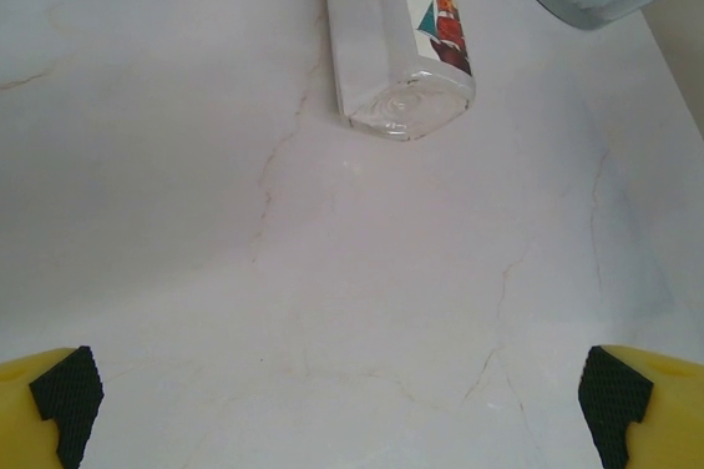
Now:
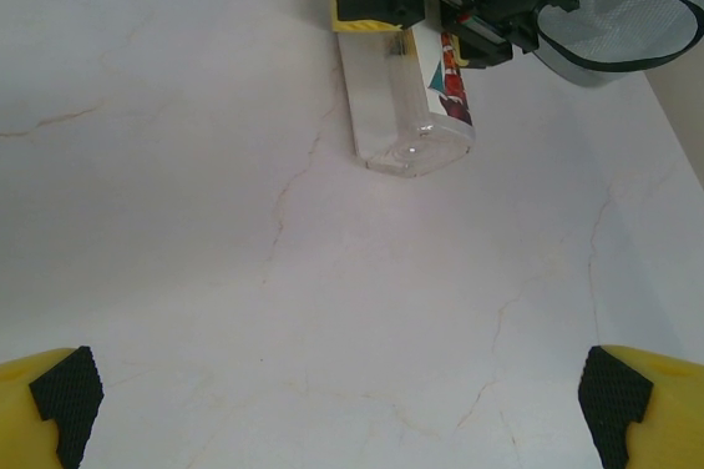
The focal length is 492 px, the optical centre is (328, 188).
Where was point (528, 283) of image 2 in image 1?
[532, 243]
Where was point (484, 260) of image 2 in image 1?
[486, 221]
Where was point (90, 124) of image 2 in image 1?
[40, 92]
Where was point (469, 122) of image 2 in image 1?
[467, 71]
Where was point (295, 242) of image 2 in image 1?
[286, 215]
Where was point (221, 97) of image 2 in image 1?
[193, 55]
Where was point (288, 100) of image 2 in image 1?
[269, 55]
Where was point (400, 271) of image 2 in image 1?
[400, 238]
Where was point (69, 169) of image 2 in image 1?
[19, 146]
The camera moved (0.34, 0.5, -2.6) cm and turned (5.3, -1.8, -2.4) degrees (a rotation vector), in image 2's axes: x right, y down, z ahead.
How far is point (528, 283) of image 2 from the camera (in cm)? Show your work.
Match in image 1: (532, 243)
Lens distortion: small
Without the rotation = (532, 243) rotated by (-5.3, 1.8, 2.4) degrees = (550, 300)
Disparity in x = 550 - 528 = 22 px
Pixels from centre = 550 - 328 = 222 px
Depth = (focal length · move right - pixels from centre · move ahead) / disparity = (492 · 0.34 - 222 · (-2.6)) / 22 = (167.28 - (-577.2)) / 22 = 744.48 / 22 = 33.8 cm
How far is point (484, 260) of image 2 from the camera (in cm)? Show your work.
Match in image 1: (486, 221)
Lens distortion: small
Without the rotation = (486, 221) rotated by (-5.3, 1.8, 2.4) degrees = (503, 275)
Disparity in x = 503 - 484 = 19 px
Pixels from centre = 503 - 328 = 175 px
Depth = (focal length · move right - pixels from centre · move ahead) / disparity = (492 · 0.34 - 175 · (-2.6)) / 19 = (167.28 - (-455)) / 19 = 622.28 / 19 = 32.8 cm
